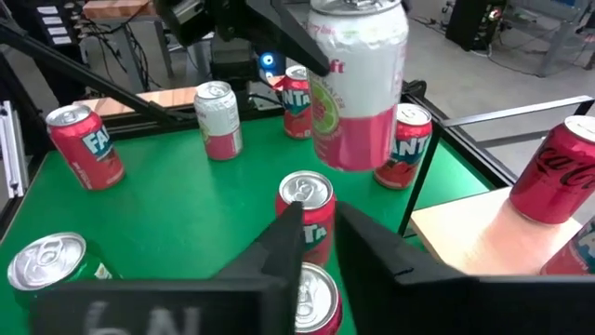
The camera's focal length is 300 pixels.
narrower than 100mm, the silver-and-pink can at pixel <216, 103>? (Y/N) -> Y.
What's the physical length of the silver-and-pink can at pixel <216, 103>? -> That's around 126mm.
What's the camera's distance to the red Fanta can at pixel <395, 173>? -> Estimated at 450mm.
